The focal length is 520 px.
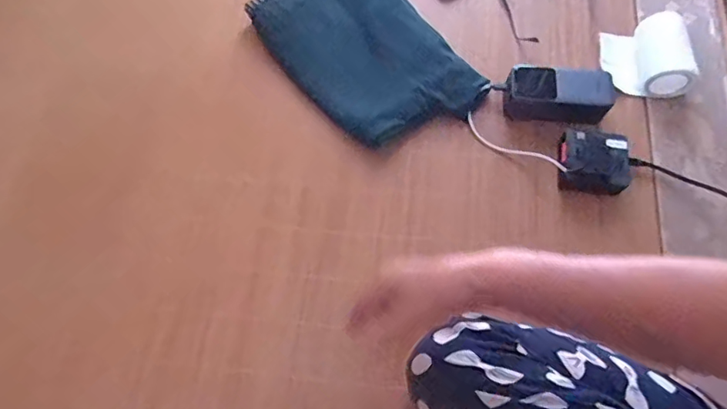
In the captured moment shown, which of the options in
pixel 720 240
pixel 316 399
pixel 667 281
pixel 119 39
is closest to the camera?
pixel 667 281

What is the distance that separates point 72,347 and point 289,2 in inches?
21.07

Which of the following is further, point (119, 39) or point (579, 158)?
point (119, 39)

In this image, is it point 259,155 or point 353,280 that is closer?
point 353,280

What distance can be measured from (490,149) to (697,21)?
351mm

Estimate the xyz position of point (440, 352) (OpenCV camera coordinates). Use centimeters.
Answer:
(7.4, 14.1, 50.0)

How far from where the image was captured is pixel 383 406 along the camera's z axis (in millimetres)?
565

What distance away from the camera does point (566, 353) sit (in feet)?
1.582

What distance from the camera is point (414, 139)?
0.689 m

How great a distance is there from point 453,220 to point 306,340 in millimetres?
232

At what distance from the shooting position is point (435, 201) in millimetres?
664

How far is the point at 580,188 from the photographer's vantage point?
0.658 m

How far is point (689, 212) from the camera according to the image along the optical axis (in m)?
0.645

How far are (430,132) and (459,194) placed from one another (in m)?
0.092

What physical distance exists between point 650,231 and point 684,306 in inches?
12.38

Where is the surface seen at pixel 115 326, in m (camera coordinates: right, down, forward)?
(-0.301, 0.148, 0.627)

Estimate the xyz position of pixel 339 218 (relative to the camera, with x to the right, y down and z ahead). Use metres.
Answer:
(-0.031, 0.017, 0.652)

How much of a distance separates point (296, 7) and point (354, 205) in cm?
30.8

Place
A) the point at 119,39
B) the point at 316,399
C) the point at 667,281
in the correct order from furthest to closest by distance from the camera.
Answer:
the point at 119,39
the point at 316,399
the point at 667,281

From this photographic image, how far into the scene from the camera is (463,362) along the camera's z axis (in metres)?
0.484

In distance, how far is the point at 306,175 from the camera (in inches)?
26.73

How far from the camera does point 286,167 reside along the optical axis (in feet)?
2.257

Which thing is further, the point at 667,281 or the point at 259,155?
the point at 259,155
